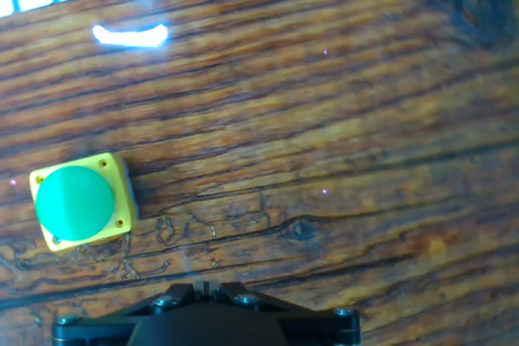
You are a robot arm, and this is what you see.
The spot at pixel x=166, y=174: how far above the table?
0.000 m

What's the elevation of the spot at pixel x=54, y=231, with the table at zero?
0.084 m

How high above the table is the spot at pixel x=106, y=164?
0.061 m

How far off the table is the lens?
0.432 m

